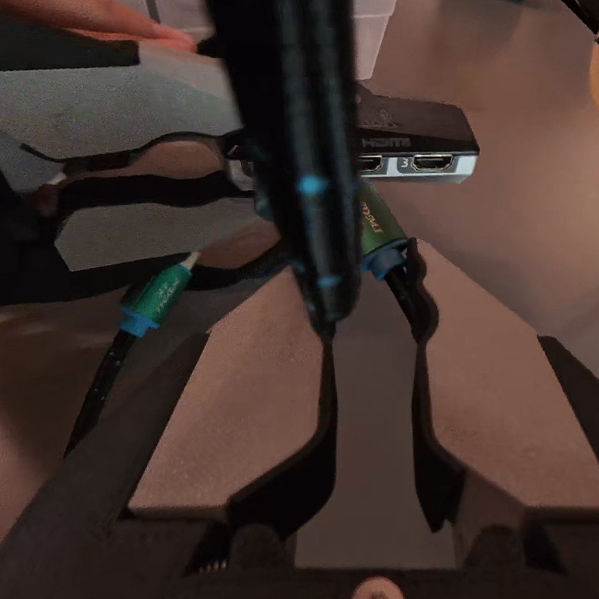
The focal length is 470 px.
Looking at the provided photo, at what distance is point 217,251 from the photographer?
0.844 ft

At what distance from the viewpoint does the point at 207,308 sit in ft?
0.80

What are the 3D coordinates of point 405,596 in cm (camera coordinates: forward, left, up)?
(5.1, -1.2, -3.2)

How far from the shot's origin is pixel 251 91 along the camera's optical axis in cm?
4.8

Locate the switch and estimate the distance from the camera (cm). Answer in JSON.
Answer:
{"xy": [421, 122], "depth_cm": 16.3}

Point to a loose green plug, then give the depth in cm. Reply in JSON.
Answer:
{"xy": [157, 291], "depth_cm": 19.3}

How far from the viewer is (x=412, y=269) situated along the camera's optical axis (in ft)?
0.41

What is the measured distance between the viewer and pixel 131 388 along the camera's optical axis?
226 mm

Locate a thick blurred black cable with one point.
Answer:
(277, 3)

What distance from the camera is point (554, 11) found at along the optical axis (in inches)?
14.79

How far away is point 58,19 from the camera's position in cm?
15.4

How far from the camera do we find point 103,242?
0.17 m

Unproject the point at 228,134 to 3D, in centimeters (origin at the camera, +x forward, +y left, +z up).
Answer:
(15.3, 2.1, 5.3)
